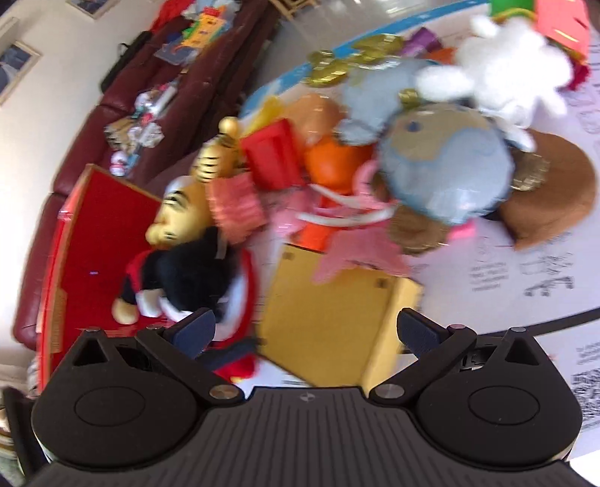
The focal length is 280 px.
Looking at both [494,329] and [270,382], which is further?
[270,382]

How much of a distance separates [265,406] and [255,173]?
33.5cm

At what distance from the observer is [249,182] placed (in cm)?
36.3

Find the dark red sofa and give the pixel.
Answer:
[74, 157]

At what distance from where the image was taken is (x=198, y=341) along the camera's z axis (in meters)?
0.11

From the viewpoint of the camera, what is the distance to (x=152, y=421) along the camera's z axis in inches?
1.67

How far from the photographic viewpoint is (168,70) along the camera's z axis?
1.66 meters

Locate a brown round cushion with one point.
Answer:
(556, 195)

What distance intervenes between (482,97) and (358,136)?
109 millimetres

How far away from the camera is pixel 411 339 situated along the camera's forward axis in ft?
0.36

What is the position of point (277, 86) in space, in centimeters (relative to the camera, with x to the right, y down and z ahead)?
(-4.8, -31.5, 50.3)

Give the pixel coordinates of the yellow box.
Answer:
(330, 319)

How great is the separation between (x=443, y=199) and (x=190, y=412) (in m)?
0.17

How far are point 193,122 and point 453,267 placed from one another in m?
1.40

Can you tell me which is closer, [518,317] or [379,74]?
[518,317]

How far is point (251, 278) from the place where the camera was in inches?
13.08

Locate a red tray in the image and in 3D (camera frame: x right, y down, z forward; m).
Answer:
(93,244), at (-0.318, 0.001, 0.348)

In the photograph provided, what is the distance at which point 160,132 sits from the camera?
1164 mm

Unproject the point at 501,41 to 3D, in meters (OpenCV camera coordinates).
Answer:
(0.165, -0.168, 0.140)

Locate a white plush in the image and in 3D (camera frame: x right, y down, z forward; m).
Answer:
[499, 78], at (0.153, -0.128, 0.148)

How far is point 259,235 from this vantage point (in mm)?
365

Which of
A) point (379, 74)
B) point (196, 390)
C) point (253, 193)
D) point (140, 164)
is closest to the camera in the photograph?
point (196, 390)
